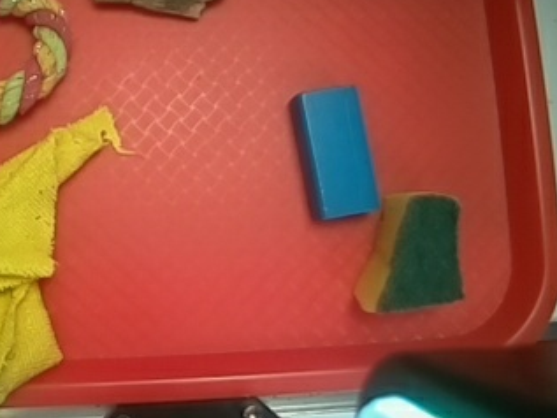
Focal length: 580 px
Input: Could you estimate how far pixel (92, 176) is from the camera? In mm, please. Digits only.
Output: 284
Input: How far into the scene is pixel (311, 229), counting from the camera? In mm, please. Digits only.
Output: 311
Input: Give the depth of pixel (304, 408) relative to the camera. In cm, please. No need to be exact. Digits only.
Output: 30
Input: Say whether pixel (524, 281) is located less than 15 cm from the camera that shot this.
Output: nope
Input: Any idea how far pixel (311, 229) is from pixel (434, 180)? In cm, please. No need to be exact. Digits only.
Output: 7
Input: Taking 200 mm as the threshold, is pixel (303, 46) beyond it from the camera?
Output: yep
